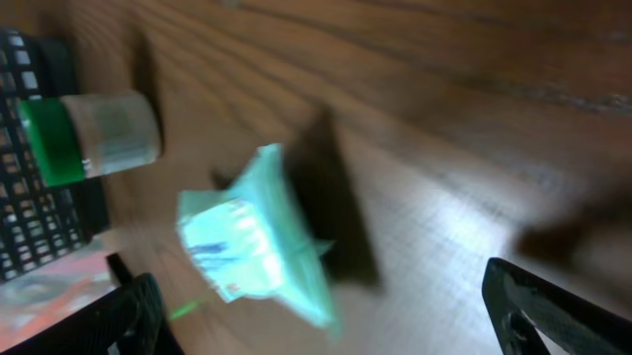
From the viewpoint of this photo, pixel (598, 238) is 3.3 inches away.
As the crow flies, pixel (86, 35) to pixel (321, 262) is 14.9 inches.
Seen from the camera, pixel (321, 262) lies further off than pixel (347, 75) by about 1.6 inches.
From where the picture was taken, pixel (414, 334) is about 5.3 inches away.
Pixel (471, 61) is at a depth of 3.7 inches.
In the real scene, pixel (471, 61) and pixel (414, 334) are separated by 4.3 inches, point to point.
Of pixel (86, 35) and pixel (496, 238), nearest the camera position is pixel (496, 238).
